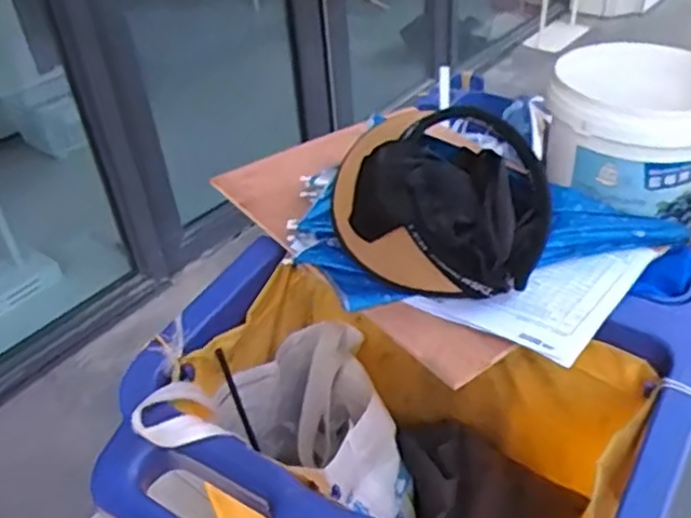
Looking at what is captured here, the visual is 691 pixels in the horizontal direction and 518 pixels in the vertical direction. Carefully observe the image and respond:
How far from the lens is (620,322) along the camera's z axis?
1.994 feet

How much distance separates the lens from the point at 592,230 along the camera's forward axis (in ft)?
2.151

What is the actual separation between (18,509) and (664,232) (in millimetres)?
1345

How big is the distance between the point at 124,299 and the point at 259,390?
1.197 meters

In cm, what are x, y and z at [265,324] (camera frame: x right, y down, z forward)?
(-8.3, 6.8, 72.5)

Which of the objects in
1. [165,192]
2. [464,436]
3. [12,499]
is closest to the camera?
[464,436]

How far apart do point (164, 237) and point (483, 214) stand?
1.577m

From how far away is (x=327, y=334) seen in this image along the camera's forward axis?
0.796 metres

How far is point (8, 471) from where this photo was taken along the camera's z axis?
4.868ft

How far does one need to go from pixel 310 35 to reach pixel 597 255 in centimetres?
172.7

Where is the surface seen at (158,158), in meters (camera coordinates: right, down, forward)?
(-0.519, -0.281, 1.961)

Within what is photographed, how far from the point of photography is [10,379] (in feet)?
5.487

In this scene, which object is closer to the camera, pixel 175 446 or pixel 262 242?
pixel 175 446

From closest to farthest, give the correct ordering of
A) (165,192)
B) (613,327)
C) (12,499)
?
(613,327) → (12,499) → (165,192)

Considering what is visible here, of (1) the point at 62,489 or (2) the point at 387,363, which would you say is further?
(1) the point at 62,489

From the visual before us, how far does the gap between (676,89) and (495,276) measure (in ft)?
1.223

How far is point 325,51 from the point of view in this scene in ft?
7.352

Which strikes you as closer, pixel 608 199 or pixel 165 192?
pixel 608 199

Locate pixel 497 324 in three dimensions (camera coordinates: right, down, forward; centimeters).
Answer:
(12.7, 5.5, 57.4)

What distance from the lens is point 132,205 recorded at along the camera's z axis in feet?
6.483

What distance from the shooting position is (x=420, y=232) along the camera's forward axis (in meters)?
0.577

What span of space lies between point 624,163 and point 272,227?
37.2cm

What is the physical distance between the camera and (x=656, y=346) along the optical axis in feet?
1.941
